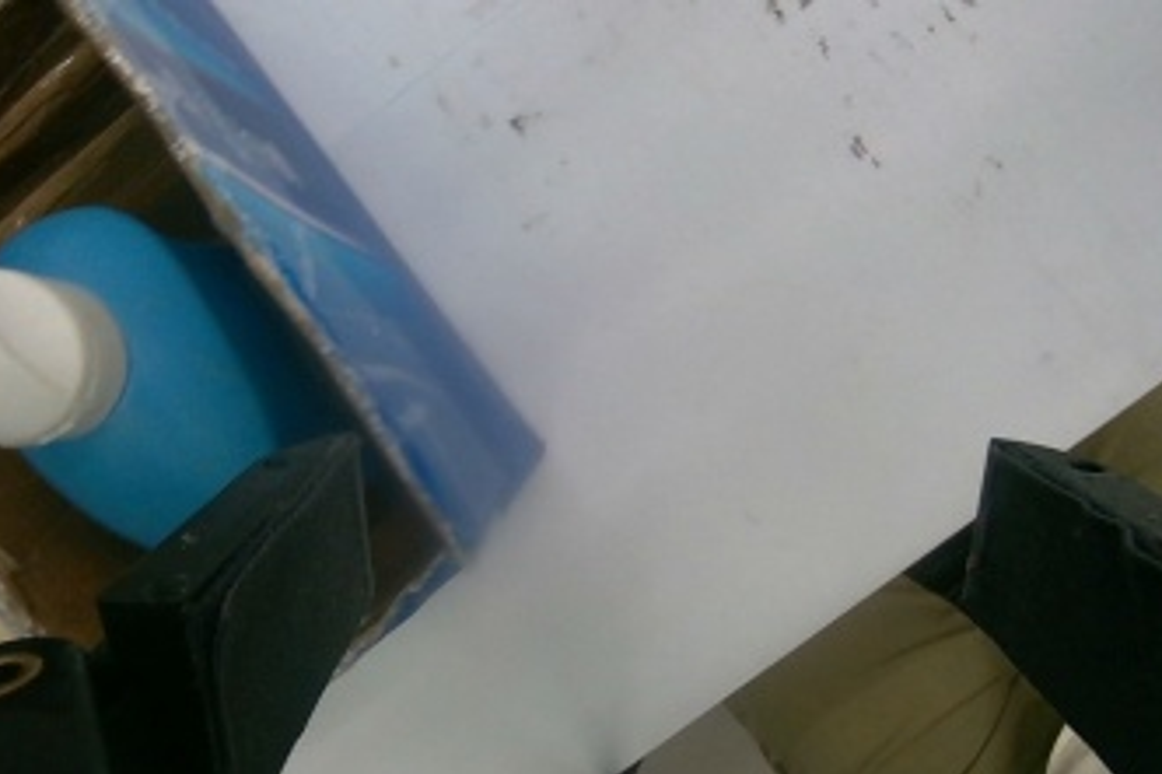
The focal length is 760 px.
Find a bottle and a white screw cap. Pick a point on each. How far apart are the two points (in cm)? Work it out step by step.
Bottle: at (103, 355), depth ≈ 14.6 cm
White screw cap: at (1, 337), depth ≈ 13.2 cm
Offset across the image ≈ 1.0 cm
Depth offset = 14.6 - 13.2 = 1.4 cm
Straight-line distance = sqrt(offset across the image^2 + depth offset^2) = sqrt(1.0^2 + 1.4^2) = 1.7 cm
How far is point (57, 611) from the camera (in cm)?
18.3
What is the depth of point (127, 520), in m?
0.171
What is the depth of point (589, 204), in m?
0.324
